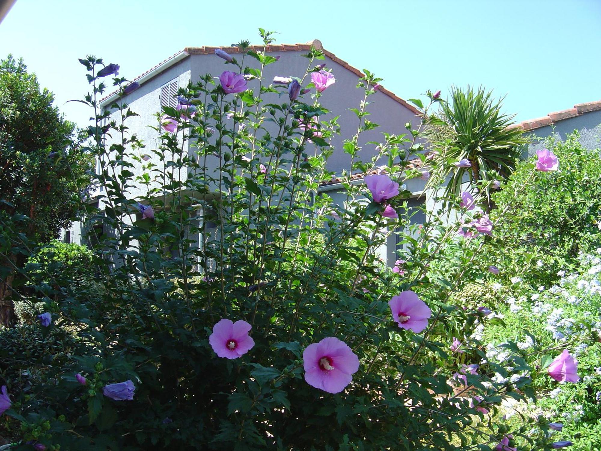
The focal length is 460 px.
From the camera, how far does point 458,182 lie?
259 inches

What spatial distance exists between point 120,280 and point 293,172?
955 mm

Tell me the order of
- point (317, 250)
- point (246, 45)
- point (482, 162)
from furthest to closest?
point (482, 162) > point (317, 250) > point (246, 45)

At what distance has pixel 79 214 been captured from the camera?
7.97 ft

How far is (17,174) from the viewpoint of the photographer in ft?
26.5

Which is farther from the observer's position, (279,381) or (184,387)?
(184,387)

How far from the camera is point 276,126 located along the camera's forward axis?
423 inches

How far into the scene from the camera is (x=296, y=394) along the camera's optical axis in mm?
1716

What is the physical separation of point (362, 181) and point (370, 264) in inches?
19.8

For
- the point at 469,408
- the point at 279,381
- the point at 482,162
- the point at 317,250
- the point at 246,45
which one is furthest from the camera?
the point at 482,162

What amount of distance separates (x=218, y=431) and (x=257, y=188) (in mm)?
861

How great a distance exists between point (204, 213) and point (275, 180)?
362mm

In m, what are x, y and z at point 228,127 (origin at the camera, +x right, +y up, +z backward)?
(-0.76, 1.03, -4.91)

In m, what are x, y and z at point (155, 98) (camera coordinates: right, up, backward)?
(-3.73, 3.27, -11.92)

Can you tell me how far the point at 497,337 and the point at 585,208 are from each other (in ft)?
6.57

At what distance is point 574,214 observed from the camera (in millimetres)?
4887

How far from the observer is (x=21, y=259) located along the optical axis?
8.34 meters

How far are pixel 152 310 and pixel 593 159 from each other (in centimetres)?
497

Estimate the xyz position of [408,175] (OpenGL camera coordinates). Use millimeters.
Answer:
(532, 244, -2281)

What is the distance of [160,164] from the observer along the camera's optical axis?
311 inches

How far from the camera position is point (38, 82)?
8.70 metres

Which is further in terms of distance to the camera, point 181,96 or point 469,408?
point 181,96

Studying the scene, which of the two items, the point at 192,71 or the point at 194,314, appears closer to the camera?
the point at 194,314
